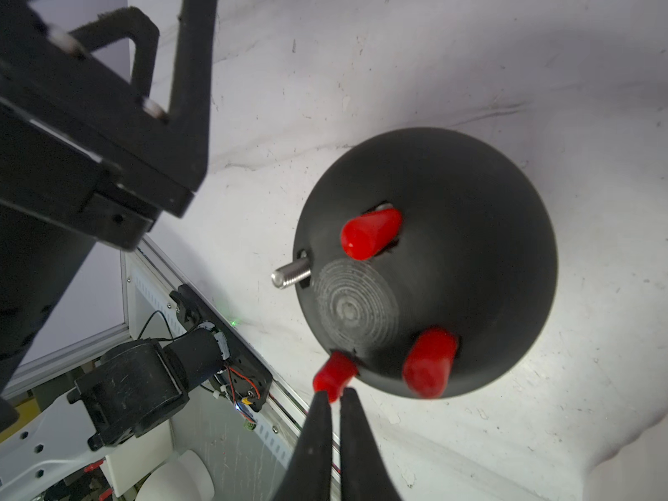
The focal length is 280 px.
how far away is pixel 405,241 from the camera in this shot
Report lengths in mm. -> 92
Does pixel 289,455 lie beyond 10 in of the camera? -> Yes
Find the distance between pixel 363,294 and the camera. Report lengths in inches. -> 3.9
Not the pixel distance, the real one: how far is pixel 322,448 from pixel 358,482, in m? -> 0.013
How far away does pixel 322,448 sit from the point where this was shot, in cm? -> 6.9
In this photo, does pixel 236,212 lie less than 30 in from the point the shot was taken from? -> Yes
